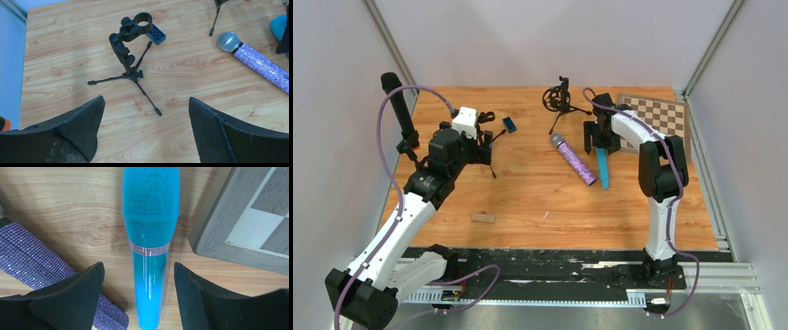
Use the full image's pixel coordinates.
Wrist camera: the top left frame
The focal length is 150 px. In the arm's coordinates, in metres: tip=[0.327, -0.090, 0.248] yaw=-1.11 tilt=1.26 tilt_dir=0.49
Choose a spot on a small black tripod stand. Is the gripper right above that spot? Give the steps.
Small black tripod stand: at (121, 50)
Spot straight below the gripper: (154, 123)
Offset right in the picture ~ -0.041 m
Offset up in the picture ~ 0.088 m
Picture right, in the arm's axes = (cos(yaw), sin(yaw)) = (cos(-1.11), sin(-1.11)) = (0.445, -0.896)
Picture up, in the arm's axes = (-sin(yaw), cos(yaw)) = (0.896, 0.445)
Move = offset right * picture right + offset up * picture up = -0.041 * (0.445, -0.896) + 0.088 * (0.896, 0.445) = (0.061, 0.076) m
New position = tip + move = (0.327, -0.090) + (0.061, 0.076) = (0.388, -0.014) m
Length of the move = sqrt(0.061**2 + 0.076**2) = 0.097 m
Lined up (within 0.02 m)? 0.097 >= 0.02, so no
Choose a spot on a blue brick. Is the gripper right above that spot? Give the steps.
Blue brick: at (157, 35)
Spot straight below the gripper: (154, 123)
Offset right in the picture ~ 0.012 m
Offset up in the picture ~ 0.245 m
Picture right, in the arm's axes = (cos(yaw), sin(yaw)) = (cos(-1.11), sin(-1.11)) = (0.445, -0.896)
Picture up, in the arm's axes = (-sin(yaw), cos(yaw)) = (0.896, 0.445)
Move = offset right * picture right + offset up * picture up = 0.012 * (0.445, -0.896) + 0.245 * (0.896, 0.445) = (0.225, 0.098) m
New position = tip + move = (0.327, -0.090) + (0.225, 0.098) = (0.552, 0.008) m
Length of the move = sqrt(0.225**2 + 0.098**2) = 0.245 m
Lined up (within 0.02 m)? 0.245 >= 0.02, so no
